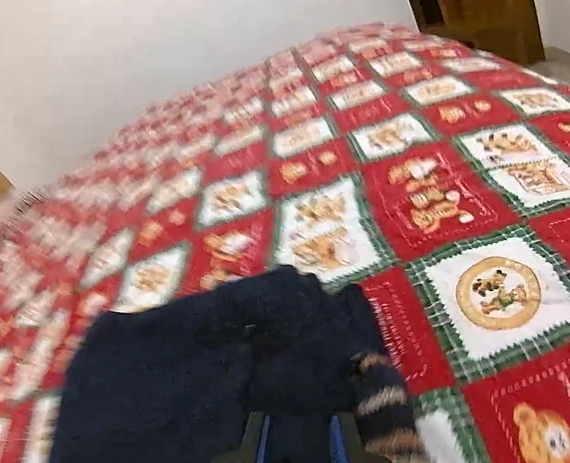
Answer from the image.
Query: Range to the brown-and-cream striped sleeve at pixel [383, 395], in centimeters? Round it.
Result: 13
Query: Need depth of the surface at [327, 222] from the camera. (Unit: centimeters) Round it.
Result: 33
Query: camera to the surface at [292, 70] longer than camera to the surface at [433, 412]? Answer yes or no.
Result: Yes.
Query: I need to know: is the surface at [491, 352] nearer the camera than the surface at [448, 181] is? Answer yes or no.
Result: Yes.
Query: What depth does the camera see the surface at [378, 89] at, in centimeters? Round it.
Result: 55
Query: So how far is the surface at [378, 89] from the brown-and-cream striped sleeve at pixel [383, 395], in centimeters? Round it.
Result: 51
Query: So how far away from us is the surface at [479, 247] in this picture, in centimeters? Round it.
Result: 23
